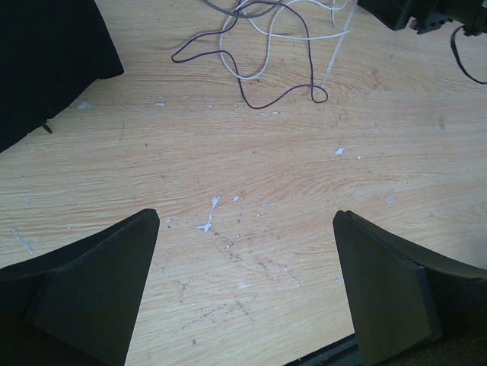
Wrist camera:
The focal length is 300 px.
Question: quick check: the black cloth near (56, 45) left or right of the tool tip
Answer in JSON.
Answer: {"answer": "left"}

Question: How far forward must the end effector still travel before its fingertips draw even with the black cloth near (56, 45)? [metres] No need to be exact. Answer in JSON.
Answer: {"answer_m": 0.15}

